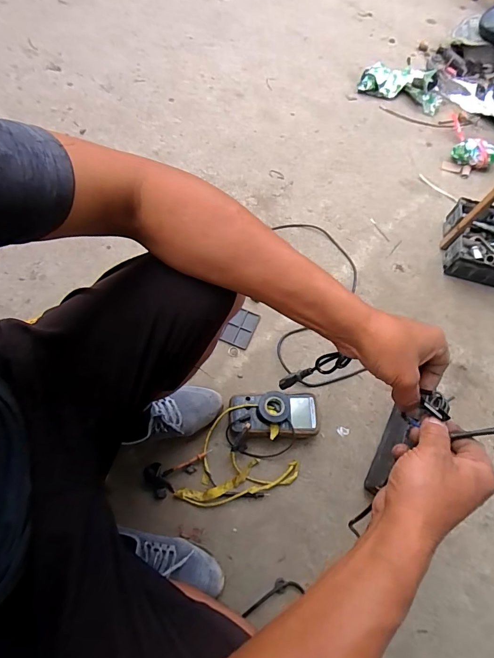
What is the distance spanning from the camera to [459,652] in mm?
612

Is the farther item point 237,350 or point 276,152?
point 276,152

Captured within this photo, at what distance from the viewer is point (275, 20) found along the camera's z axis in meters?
1.338

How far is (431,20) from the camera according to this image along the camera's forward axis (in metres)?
1.366

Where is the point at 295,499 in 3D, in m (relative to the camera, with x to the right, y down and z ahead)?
(0.090, 0.321, 0.702)

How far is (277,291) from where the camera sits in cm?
33.4

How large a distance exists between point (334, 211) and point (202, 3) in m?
1.031

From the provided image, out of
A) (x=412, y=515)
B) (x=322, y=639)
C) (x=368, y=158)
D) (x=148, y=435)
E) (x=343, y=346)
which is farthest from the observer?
(x=368, y=158)

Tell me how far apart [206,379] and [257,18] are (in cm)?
136.3

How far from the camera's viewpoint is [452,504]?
284 mm

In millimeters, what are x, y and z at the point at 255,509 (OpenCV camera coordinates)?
(15, 333, 686)

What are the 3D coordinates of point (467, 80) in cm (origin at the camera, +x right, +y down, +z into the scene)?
(71.1, -80.1, 121.0)

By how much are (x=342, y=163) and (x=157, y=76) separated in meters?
0.640

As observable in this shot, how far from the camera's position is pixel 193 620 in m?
0.351

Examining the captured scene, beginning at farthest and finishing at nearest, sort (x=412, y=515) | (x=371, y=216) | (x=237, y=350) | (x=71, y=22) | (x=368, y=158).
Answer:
1. (x=71, y=22)
2. (x=368, y=158)
3. (x=371, y=216)
4. (x=237, y=350)
5. (x=412, y=515)

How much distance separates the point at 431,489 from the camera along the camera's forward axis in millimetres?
285

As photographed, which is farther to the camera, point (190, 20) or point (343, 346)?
point (190, 20)

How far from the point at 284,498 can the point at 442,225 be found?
2.570ft

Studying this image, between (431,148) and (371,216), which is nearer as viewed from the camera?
(371,216)

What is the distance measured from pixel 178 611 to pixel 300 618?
15.4 cm

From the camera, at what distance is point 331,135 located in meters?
1.096

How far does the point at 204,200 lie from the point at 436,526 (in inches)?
12.45

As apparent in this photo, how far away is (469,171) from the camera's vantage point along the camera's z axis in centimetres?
105.8
